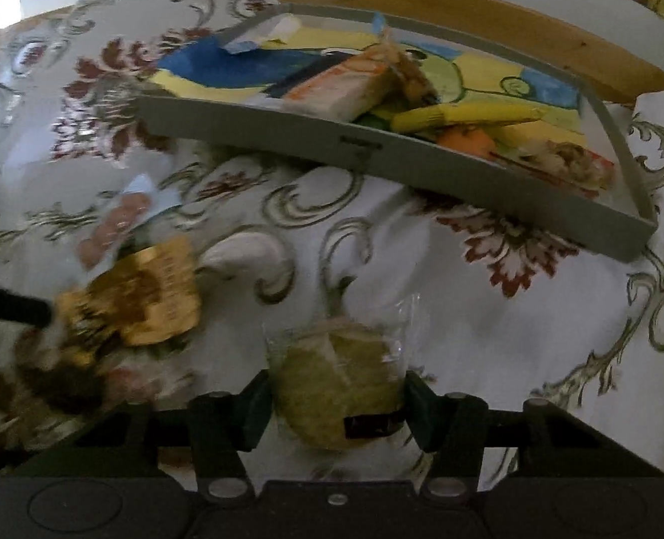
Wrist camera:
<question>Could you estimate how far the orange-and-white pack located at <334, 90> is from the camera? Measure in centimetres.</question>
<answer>About 22 cm.</answer>
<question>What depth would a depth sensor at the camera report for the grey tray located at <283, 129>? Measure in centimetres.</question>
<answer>About 21 cm.</answer>
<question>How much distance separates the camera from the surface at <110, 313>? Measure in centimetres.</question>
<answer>About 19 cm.</answer>
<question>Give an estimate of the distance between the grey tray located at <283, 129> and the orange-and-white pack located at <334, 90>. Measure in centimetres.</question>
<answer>About 4 cm.</answer>
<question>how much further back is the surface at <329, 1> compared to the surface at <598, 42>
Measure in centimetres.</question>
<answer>About 10 cm.</answer>
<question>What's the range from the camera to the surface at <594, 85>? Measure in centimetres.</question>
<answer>About 32 cm.</answer>
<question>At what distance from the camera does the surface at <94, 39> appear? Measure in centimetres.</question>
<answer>About 29 cm.</answer>
